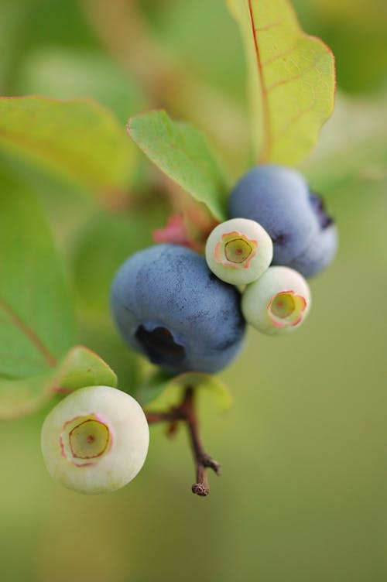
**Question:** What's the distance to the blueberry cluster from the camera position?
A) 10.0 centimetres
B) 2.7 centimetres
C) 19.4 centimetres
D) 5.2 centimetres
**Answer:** A)

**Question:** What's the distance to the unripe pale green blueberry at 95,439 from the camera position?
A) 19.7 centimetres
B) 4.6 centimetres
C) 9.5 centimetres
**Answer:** C)

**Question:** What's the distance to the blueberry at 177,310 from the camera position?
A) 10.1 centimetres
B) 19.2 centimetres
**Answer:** A)

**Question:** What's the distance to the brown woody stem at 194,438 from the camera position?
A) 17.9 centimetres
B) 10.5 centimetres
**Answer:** B)

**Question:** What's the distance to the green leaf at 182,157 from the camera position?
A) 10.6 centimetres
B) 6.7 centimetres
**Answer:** A)

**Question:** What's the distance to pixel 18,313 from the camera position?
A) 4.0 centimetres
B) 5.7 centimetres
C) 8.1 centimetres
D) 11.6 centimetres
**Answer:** D)

